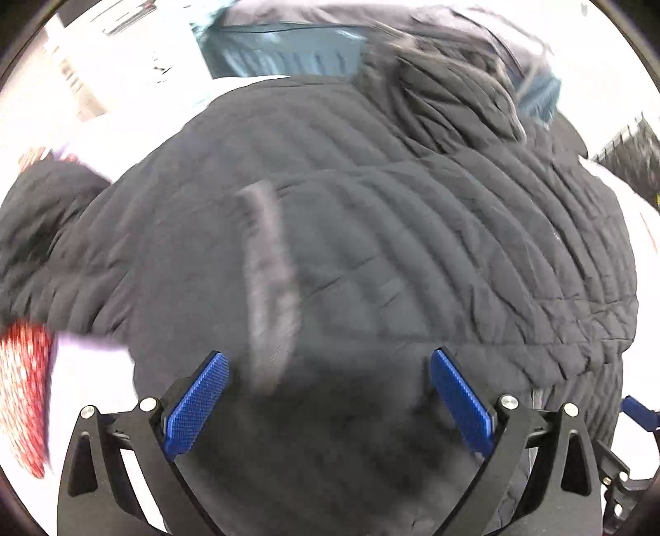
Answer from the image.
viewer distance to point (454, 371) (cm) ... 9
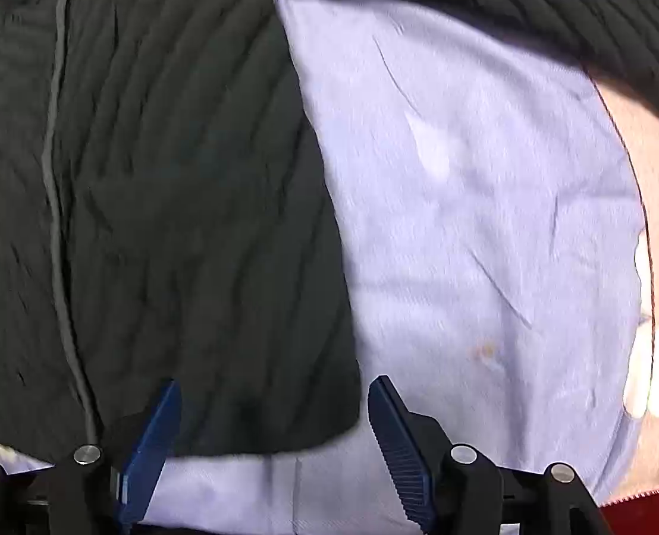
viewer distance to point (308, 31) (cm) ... 18
